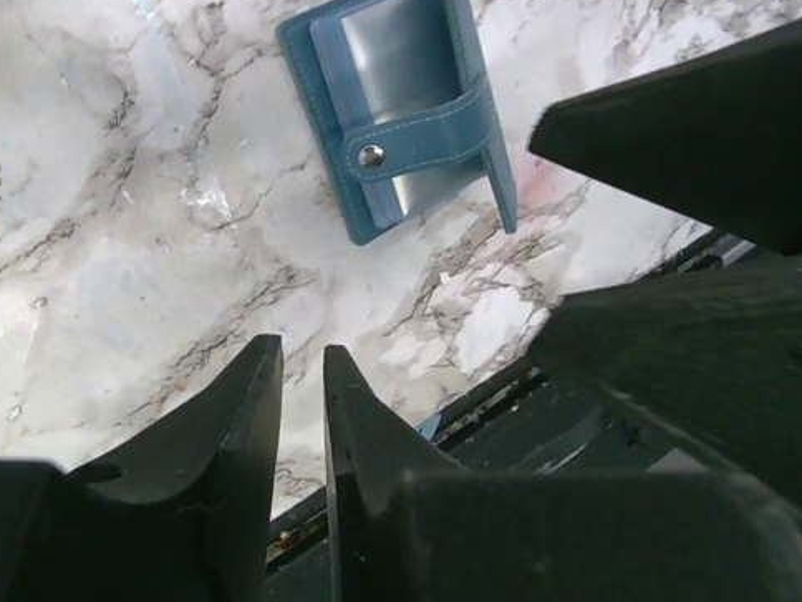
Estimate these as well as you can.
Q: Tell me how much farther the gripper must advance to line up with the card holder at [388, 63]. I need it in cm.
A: 16.3
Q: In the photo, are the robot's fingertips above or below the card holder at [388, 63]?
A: below
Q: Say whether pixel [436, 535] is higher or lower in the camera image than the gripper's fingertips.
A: lower
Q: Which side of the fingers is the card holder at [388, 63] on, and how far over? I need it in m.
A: 0.034 right
